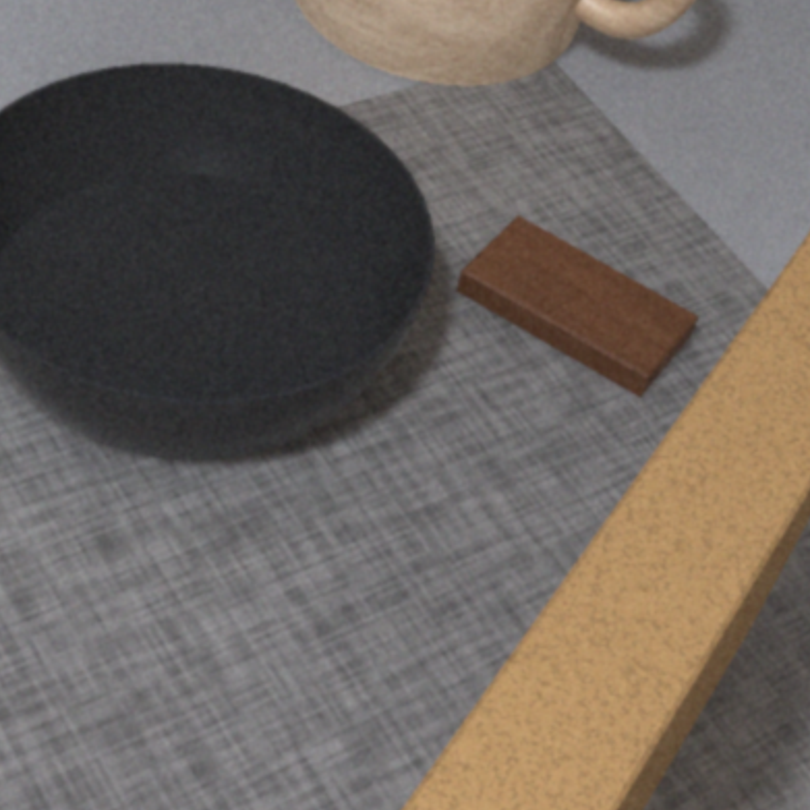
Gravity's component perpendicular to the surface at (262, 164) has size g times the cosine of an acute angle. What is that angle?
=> approximately 66 deg
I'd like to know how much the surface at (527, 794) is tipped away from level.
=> approximately 0 deg
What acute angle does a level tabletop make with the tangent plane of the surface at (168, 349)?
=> approximately 0 deg
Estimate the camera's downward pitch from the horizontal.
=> approximately 48 deg
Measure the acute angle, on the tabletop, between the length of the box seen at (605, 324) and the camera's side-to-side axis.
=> approximately 34 deg
